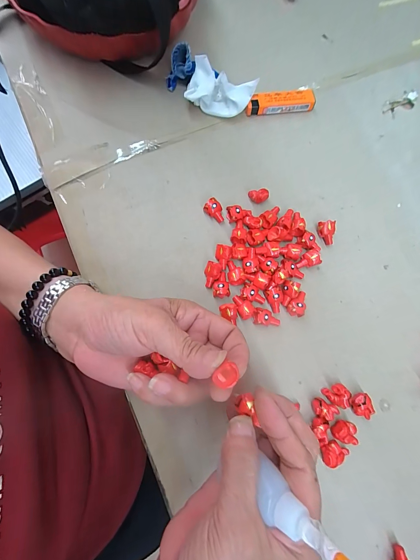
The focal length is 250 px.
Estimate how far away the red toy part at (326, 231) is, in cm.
26.6
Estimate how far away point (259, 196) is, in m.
0.264
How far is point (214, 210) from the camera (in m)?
0.258
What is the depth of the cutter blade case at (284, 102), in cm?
29.8
